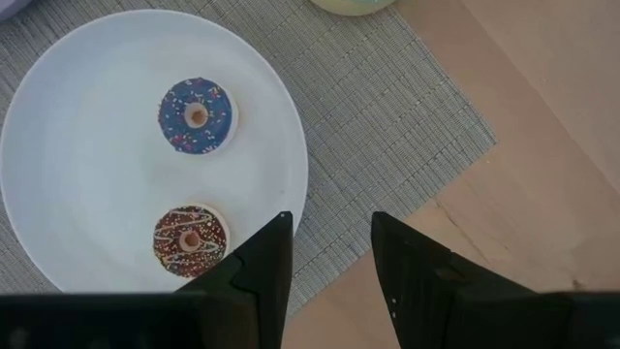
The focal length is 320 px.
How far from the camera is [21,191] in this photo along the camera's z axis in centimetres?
20.0

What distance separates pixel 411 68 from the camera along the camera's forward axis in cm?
20.4

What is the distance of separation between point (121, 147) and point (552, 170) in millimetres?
284

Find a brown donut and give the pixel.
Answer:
(190, 240)

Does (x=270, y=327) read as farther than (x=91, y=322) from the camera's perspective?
Yes

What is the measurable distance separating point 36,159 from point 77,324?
22.9 centimetres

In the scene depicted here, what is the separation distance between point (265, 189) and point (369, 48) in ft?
0.37

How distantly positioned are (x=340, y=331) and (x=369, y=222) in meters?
0.08

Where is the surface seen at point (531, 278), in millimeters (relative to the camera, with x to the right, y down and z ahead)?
(147, 69, 206)

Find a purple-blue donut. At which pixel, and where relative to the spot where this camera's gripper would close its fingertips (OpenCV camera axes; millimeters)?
(195, 115), offset (-80, -54, 82)

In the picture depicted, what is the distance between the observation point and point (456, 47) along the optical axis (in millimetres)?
202

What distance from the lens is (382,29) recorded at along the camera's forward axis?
203mm

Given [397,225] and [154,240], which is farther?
[154,240]

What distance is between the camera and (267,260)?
68 mm

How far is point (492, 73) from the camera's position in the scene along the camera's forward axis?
0.20 m

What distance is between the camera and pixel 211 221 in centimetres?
19.5

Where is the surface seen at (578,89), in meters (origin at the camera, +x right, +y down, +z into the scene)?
(0.173, -0.055, 0.199)

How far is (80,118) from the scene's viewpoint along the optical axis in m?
0.21
